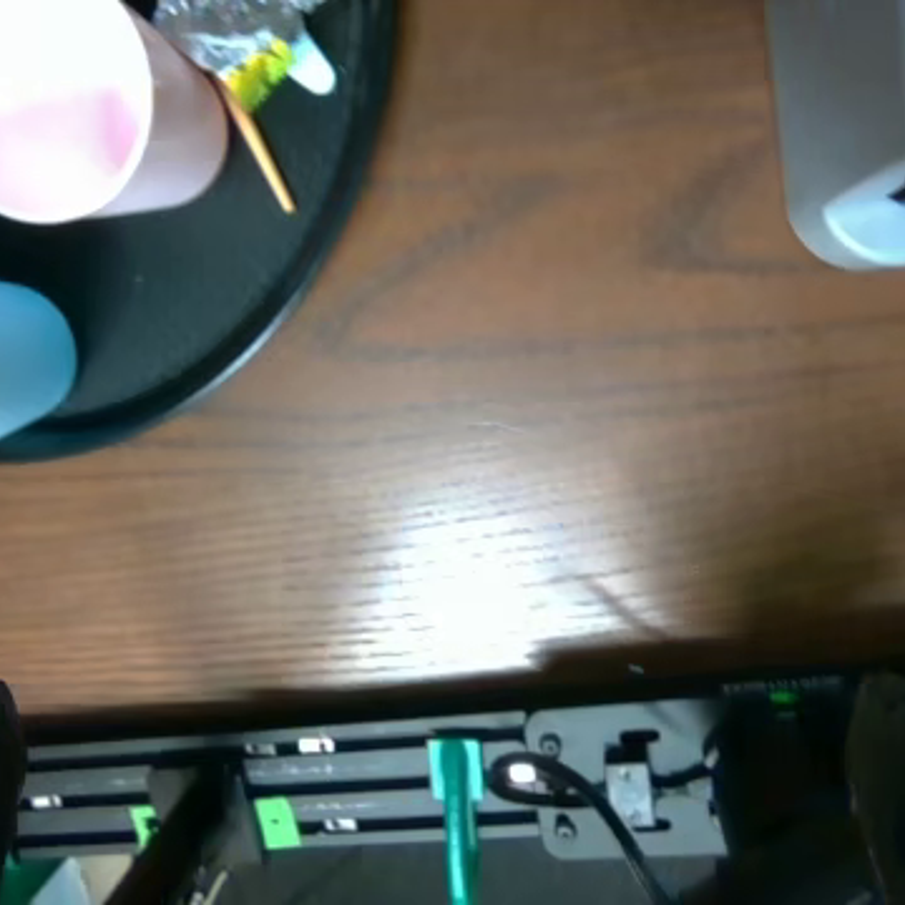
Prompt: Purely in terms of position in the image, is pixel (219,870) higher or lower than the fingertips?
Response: lower

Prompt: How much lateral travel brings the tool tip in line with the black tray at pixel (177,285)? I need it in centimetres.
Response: 10.8 to the left

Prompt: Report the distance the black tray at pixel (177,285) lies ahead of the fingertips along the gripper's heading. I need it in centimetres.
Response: 26.1

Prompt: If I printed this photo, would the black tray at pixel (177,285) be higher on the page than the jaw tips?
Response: yes

